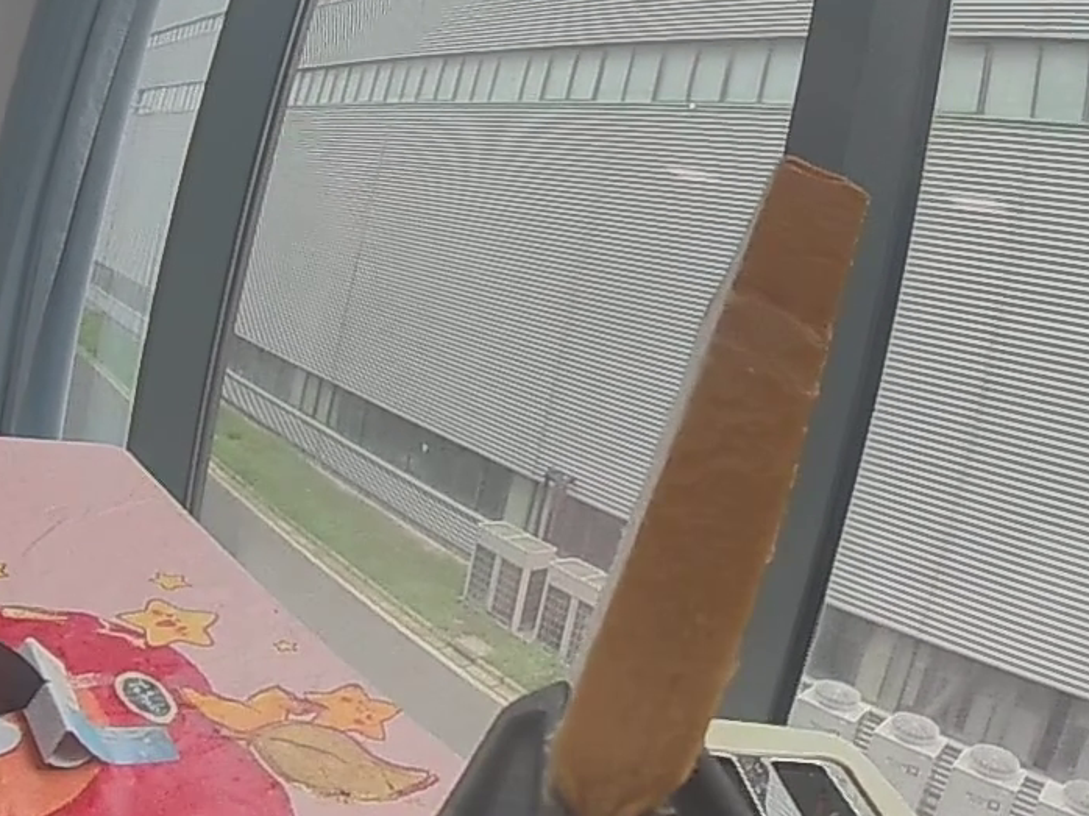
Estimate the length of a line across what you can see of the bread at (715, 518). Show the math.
Actual size ≈ 1.3 cm
Edges: (647, 494), (777, 541)
Size in the image = √((777 − 647)² + (541 − 494)²) = 138 px
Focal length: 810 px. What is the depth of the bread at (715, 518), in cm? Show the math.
Distance = focal length × actual size ÷ size in the image = 810 × 1.3 ÷ 138 = 7.6 cm
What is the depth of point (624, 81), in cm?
102.3
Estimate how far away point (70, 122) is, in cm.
202.0
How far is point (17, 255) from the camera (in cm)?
204.2
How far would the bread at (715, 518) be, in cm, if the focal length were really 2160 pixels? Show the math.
Distance = focal length × actual size ÷ size in the image = 2160 × 1.3 ÷ 138 = 20.3 cm
